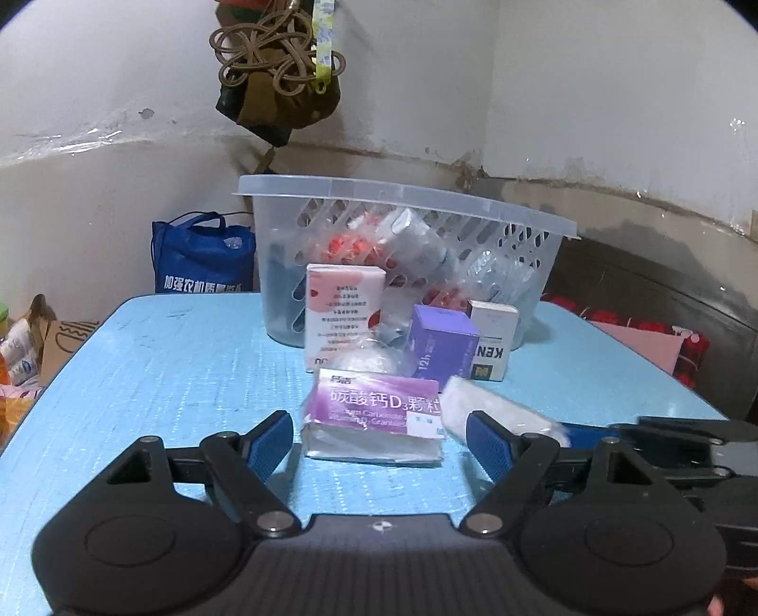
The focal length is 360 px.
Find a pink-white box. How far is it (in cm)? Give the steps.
Position in the image: (342, 312)
Opposite edges: (305, 317), (368, 320)
Size in pixels = √((368 - 305)² + (320 - 317)²) = 63 px
True size ≈ 4.2 cm
Depth = focal length · true size / size in pixels = 360 · 4.2 / 63 = 24.0 cm
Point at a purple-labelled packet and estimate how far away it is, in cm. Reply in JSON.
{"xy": [374, 421], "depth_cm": 16.0}
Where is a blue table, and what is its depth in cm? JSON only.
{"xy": [165, 369], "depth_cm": 22.2}
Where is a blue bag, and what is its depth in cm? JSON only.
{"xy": [201, 257], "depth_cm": 71.9}
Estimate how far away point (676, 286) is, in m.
0.713
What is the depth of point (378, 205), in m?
0.223
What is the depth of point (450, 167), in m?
1.192
